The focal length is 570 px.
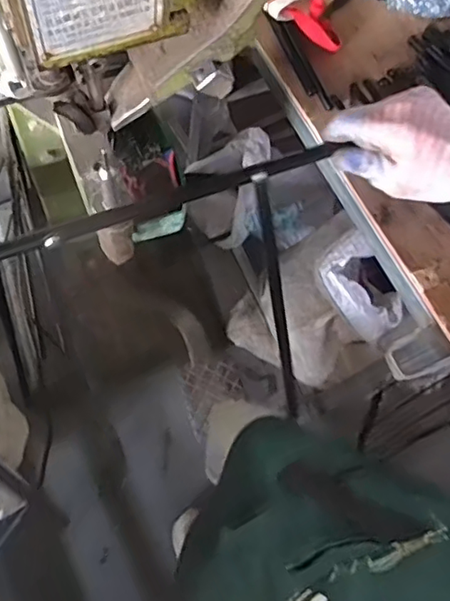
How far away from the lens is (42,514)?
1.269 metres

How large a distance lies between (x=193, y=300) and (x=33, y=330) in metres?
0.390

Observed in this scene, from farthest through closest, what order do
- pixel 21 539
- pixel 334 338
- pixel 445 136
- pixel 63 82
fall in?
pixel 21 539 → pixel 334 338 → pixel 445 136 → pixel 63 82

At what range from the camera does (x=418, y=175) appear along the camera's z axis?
0.442 metres

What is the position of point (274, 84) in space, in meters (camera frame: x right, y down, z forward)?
(0.072, -0.313, 0.796)

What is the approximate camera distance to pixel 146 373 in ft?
4.399

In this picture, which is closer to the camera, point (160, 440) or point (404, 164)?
point (404, 164)

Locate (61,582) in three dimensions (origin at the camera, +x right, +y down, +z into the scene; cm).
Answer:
(-35.0, 57.5, 127.2)

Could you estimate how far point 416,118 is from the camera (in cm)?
42.0

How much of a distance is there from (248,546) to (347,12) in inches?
29.35

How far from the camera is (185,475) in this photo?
1.359 metres

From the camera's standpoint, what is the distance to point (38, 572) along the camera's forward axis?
1.257 meters

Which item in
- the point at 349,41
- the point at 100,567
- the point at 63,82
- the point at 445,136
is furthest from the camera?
the point at 100,567

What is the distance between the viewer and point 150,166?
707mm

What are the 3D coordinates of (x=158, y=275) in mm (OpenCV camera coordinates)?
(-165, -66, 1375)

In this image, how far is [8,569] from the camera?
1.241 meters

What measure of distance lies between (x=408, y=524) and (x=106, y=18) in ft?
1.514

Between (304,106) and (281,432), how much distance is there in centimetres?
42.7

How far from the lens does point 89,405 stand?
4.407 ft

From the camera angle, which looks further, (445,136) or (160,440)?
(160,440)

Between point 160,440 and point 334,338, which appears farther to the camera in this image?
point 160,440

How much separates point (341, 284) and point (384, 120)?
1.712ft

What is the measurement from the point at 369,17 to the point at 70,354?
938mm
